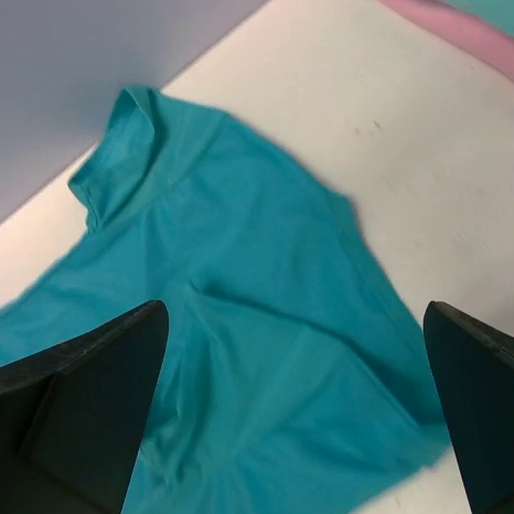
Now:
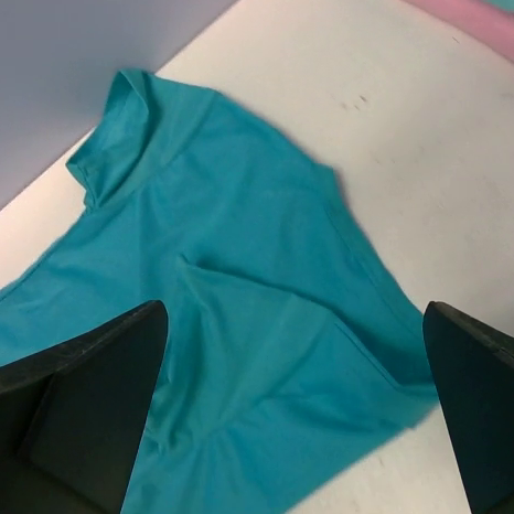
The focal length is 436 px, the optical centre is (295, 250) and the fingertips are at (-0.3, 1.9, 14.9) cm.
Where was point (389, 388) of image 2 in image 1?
[407, 427]
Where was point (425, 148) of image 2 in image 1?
[441, 177]
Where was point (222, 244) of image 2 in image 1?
[231, 270]
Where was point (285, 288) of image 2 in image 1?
[297, 319]
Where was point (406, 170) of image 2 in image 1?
[422, 201]
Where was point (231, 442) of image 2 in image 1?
[241, 478]
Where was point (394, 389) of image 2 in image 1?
[411, 428]
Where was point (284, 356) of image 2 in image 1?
[296, 390]
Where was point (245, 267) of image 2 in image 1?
[255, 295]
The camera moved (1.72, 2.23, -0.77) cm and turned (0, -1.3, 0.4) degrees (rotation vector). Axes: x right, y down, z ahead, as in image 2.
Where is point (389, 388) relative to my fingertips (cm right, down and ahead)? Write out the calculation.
Match in image 1: (407, 427)
Lens distortion: small
With the camera's turn undone = (407, 427) rotated by (0, 1.3, -0.4) degrees = (419, 427)
Disparity in y = 427 - 388 = 39 px
Pixels from centre = 427 - 250 = 177 px
Depth = (focal length * move down - pixels from centre * move ahead) / disparity = (436 * 2.23 - 177 * (-0.77)) / 39 = (972.28 - (-136.29)) / 39 = 1108.57 / 39 = 28.4 cm
Right of the camera = (x - centre x) * depth / focal length = (389 - 295) * 28.4 / 436 = 6.1 cm
Down from the camera = (y - centre y) * depth / focal length = (388 - 250) * 28.4 / 436 = 9.0 cm
From the fingertips = (right, down, depth) - fingertips = (6.1, 9.0, 28.4) - (-0.3, 1.9, 14.9) = (6.4, 7.1, 13.5) cm
If I closed now, would that point be between the fingertips? no
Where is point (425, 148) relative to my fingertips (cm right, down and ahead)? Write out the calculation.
Match in image 1: (441, 177)
Lens distortion: small
With the camera's turn undone = (441, 177) rotated by (0, 1.3, -0.4) degrees = (452, 175)
Disparity in x = 452 - 425 = 27 px
Pixels from centre = 452 - 295 = 157 px
Depth = (focal length * move right - pixels from centre * move ahead) / disparity = (436 * 1.72 - 157 * (-0.77)) / 27 = (749.92 - (-120.89)) / 27 = 870.81 / 27 = 32.3 cm
Right of the camera = (x - centre x) * depth / focal length = (425 - 295) * 32.3 / 436 = 9.6 cm
Down from the camera = (y - centre y) * depth / focal length = (148 - 250) * 32.3 / 436 = -7.6 cm
From the fingertips = (right, down, depth) - fingertips = (9.6, -7.6, 32.3) - (-0.3, 1.9, 14.9) = (9.9, -9.5, 17.4) cm
If I closed now, would that point be between the fingertips? no
